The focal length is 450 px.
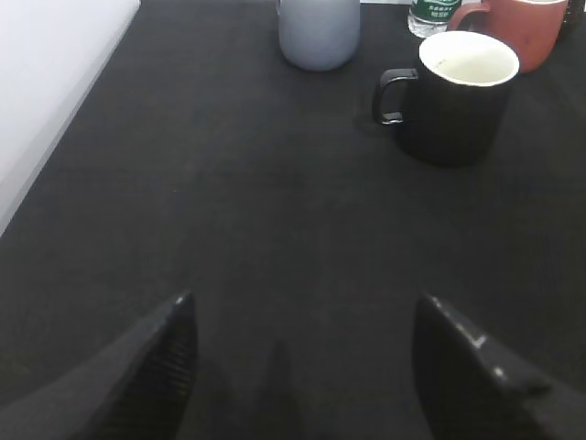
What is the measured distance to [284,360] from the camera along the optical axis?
28.1 cm

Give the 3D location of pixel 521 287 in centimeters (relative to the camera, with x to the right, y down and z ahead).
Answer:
(15.9, 5.7, 31.7)

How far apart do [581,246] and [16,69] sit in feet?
1.61

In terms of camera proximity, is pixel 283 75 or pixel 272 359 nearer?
pixel 272 359

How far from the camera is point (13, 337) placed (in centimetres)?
29.2

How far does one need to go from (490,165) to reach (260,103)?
0.23 meters

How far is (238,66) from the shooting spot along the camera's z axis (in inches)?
19.83

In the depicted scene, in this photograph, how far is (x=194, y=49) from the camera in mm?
527

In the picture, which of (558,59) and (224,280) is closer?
(224,280)

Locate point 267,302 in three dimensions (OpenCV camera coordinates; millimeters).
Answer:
(-17, 66, 308)

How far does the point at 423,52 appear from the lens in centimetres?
37.8

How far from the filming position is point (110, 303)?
0.31 m

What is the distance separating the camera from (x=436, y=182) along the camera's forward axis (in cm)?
38.4

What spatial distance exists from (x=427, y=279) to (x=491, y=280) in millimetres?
45

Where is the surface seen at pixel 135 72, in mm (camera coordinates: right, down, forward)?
(-172, -144, 494)

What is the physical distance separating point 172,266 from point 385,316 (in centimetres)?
15.4

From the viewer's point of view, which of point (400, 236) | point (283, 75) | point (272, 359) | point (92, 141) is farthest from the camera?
point (283, 75)

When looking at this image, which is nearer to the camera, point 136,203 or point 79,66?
point 136,203

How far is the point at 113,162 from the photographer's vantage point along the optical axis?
0.40 m

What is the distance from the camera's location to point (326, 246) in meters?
0.34

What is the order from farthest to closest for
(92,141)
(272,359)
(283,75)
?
(283,75)
(92,141)
(272,359)

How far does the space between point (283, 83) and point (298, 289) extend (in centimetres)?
25.2

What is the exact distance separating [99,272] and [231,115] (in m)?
0.20
